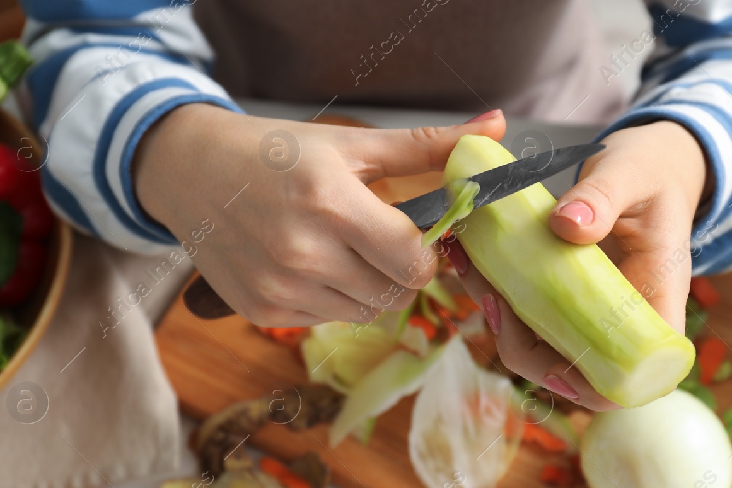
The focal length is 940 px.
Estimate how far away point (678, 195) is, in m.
0.428
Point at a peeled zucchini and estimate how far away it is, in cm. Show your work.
Pixel: (567, 288)
Endpoints: (449, 159), (666, 393)
Apparent size = √((666 - 449)² + (393 - 159)²) = 319 px
Physical size ≈ 12.8 cm
Distance = focal length × physical size / apparent size = 940 × 12.8 / 319 = 37.7 cm
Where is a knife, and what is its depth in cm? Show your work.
Pixel: (434, 207)
Endpoints: (185, 304), (597, 144)
Apparent size = √((597 - 185)² + (304 - 144)²) = 442 px
Physical size ≈ 18.4 cm
Distance = focal length × physical size / apparent size = 940 × 18.4 / 442 = 39.1 cm
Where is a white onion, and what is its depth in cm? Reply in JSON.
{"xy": [661, 464], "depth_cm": 46.6}
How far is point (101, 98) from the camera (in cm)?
47.9
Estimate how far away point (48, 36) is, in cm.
53.4
